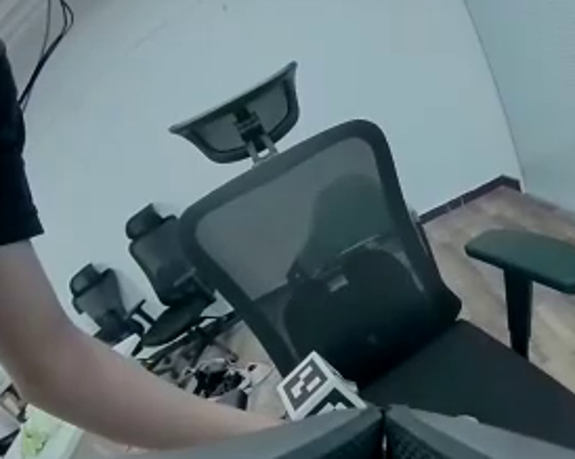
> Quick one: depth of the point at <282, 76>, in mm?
It's about 765 mm away.
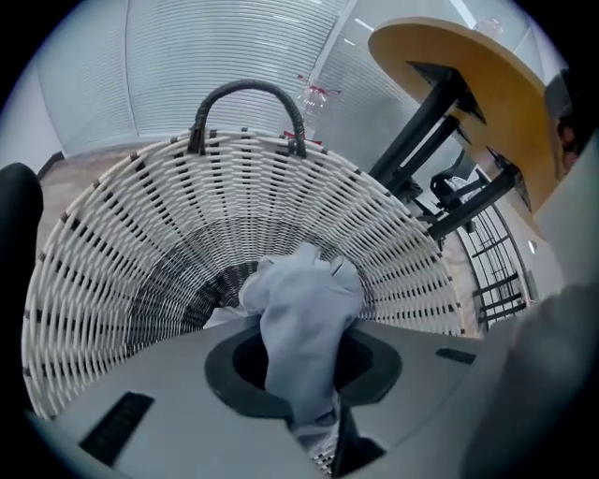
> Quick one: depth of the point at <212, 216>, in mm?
It's about 203 mm away.
